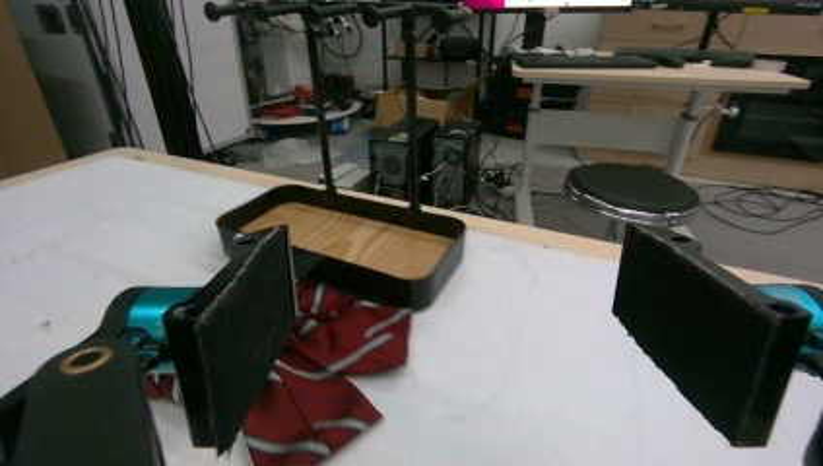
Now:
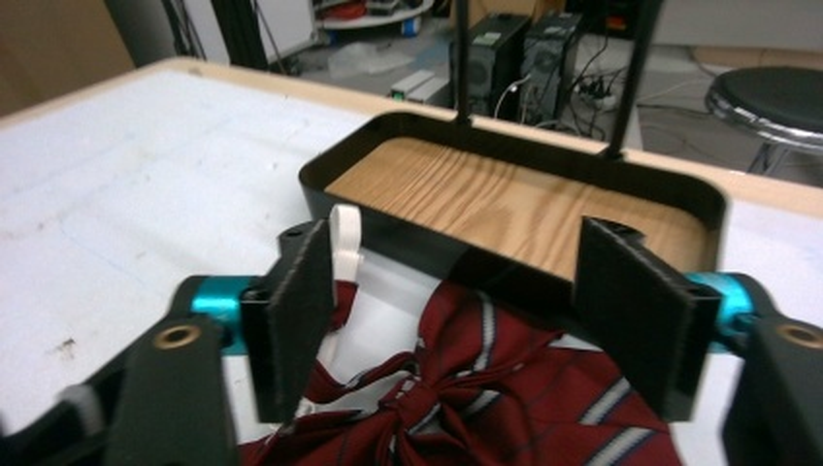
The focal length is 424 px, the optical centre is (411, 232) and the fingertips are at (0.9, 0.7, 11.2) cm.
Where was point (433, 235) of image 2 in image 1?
[303, 254]
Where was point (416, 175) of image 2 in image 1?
[298, 224]
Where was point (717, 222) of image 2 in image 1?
[457, 240]
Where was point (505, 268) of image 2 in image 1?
[341, 268]
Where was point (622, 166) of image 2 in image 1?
[420, 214]
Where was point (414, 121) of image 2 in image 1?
[299, 191]
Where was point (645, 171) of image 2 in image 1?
[431, 216]
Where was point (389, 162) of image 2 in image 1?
[281, 216]
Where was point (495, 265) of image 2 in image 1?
[335, 267]
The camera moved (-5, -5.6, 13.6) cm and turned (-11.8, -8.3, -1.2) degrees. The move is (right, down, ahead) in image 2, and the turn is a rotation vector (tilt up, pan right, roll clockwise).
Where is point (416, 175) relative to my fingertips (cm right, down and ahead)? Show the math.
Same point in image 1: (298, 224)
Lens distortion: small
Without the rotation = (298, 224) rotated by (11.8, 8.3, 1.2) degrees = (361, 135)
Disparity in x = 361 - 416 = -55 px
Pixels from centre = 361 - 411 = -50 px
Depth = (focal length * move right - pixels from centre * move ahead) / disparity = (424 * (-5) - (-50) * 13.6) / (-55) = (-2120 - (-680)) / (-55) = -1440 / (-55) = 26.2 cm
Right of the camera = (x - centre x) * depth / focal length = (416 - 411) * 26.2 / 424 = 0.3 cm
Down from the camera = (y - centre y) * depth / focal length = (175 - 232) * 26.2 / 424 = -3.5 cm
From the fingertips = (right, down, depth) - fingertips = (0.3, -3.5, 26.2) - (0.9, 0.7, 11.2) = (-0.6, -4.2, 15.0) cm
Between the fingers? no
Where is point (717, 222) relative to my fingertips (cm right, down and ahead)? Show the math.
Same point in image 1: (457, 240)
Lens distortion: small
Without the rotation = (457, 240) rotated by (11.8, 8.3, 1.2) degrees = (523, 152)
Disparity in x = 523 - 717 = -194 px
Pixels from centre = 523 - 411 = 112 px
Depth = (focal length * move right - pixels from centre * move ahead) / disparity = (424 * (-5) - 112 * 13.6) / (-194) = (-2120 - 1523.2) / (-194) = -3643.2 / (-194) = 18.8 cm
Right of the camera = (x - centre x) * depth / focal length = (717 - 411) * 18.8 / 424 = 13.6 cm
Down from the camera = (y - centre y) * depth / focal length = (222 - 232) * 18.8 / 424 = -0.4 cm
From the fingertips = (right, down, depth) - fingertips = (13.6, -0.4, 18.8) - (0.9, 0.7, 11.2) = (12.7, -1.1, 7.6) cm
Between the fingers? no
